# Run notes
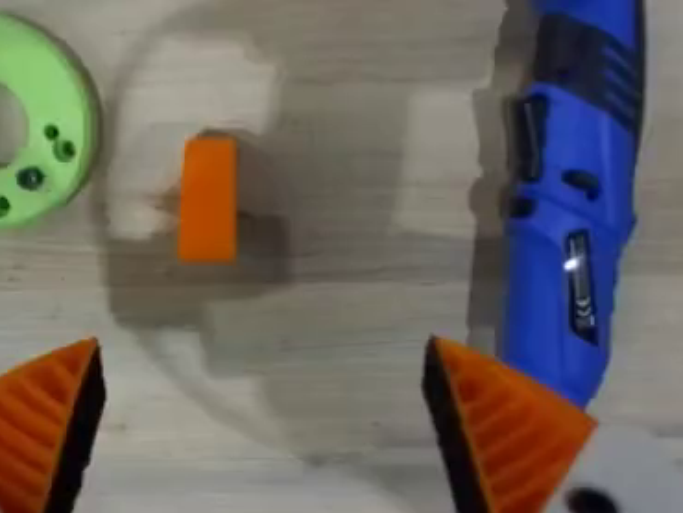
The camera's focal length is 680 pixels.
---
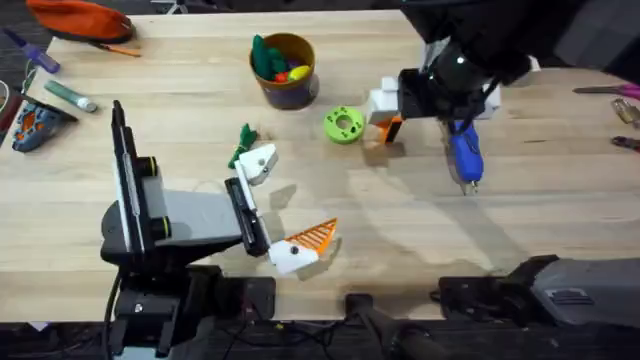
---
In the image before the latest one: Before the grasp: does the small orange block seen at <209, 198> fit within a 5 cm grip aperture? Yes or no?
Yes.
